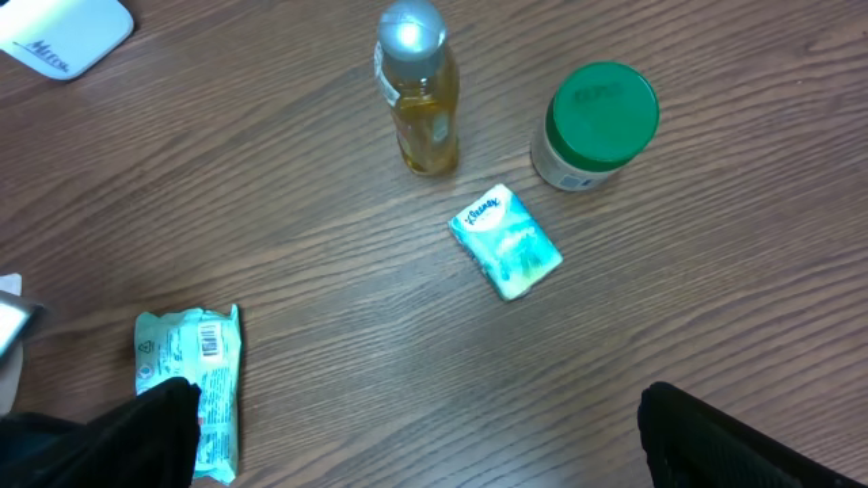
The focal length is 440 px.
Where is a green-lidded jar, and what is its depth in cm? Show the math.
Location: (598, 128)
Edge pixels: (557, 91), (628, 162)
Size in the image = √((628 − 557)² + (162 − 91)²) = 100 px
Real size ≈ 6.2 cm
Distance = focal length × real size / size in the image = 440 × 6.2 / 100 = 27.3 cm
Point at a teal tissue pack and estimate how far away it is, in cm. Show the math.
Location: (498, 232)
Edge pixels: (475, 202), (535, 280)
Size in the image = √((535 − 475)² + (280 − 202)²) = 98 px
Real size ≈ 7.2 cm
Distance = focal length × real size / size in the image = 440 × 7.2 / 98 = 32.3 cm
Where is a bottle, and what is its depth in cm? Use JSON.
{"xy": [414, 60], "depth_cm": 20.3}
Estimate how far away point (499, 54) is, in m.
0.366
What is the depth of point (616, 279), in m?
0.341
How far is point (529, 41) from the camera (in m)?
0.366
